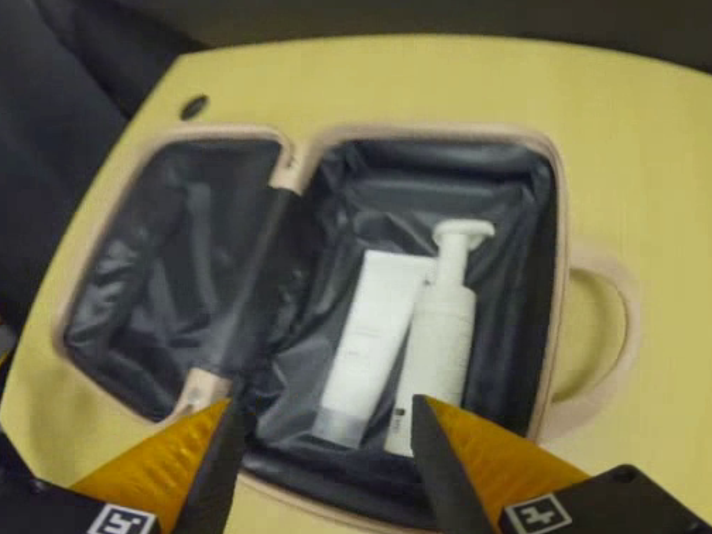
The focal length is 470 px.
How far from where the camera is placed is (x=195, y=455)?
4.22 inches

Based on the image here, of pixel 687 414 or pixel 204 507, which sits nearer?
pixel 204 507

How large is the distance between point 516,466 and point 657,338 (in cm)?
31.4

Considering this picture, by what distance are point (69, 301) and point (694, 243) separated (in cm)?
64.3

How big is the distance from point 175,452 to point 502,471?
84 mm

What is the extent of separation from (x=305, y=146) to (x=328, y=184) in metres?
0.045

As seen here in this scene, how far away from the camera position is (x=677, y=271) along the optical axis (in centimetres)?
34.2

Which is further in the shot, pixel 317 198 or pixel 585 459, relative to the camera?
pixel 317 198

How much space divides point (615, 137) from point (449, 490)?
0.446m

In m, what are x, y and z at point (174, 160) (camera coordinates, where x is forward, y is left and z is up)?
(0.469, 0.198, 0.133)

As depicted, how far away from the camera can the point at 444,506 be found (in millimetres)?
106

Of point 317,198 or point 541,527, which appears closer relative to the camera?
point 541,527

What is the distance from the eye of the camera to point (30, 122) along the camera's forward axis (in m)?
0.580

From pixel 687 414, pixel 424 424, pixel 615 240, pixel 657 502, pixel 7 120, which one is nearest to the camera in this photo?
pixel 657 502

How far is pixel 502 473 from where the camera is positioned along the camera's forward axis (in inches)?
3.95

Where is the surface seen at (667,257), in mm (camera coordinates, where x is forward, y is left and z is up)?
(350, -283, 5)

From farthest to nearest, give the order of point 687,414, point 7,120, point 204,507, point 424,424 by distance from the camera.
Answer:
point 7,120 > point 687,414 > point 424,424 > point 204,507

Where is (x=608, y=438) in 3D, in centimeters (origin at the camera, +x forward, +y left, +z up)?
(31.4, -20.8, -16.0)

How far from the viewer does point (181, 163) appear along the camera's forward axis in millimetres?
464

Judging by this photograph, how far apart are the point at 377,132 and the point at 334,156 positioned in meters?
0.049

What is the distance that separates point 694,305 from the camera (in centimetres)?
32.6

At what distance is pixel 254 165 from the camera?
0.429 metres

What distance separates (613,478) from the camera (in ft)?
0.270
